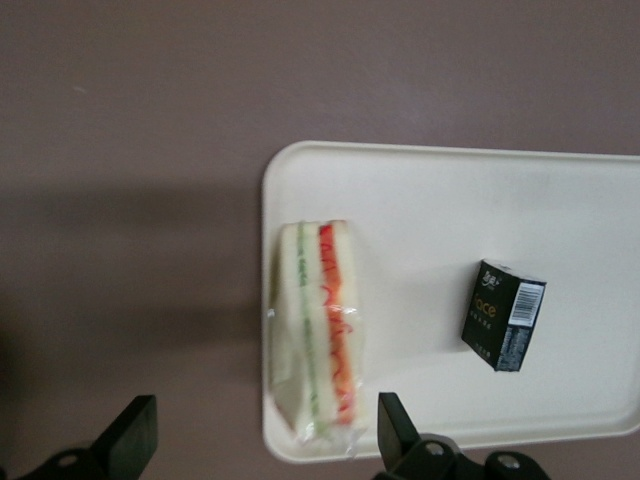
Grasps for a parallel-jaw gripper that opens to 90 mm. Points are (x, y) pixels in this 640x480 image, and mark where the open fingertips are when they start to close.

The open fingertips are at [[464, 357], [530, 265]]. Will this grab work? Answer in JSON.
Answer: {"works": true}

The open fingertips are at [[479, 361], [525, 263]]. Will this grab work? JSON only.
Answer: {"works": true}

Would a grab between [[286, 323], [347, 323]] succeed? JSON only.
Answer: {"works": false, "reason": "too_narrow"}

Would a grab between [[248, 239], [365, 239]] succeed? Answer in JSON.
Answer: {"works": false, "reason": "misses"}

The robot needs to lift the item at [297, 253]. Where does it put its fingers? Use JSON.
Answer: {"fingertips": [[261, 327], [371, 327]]}

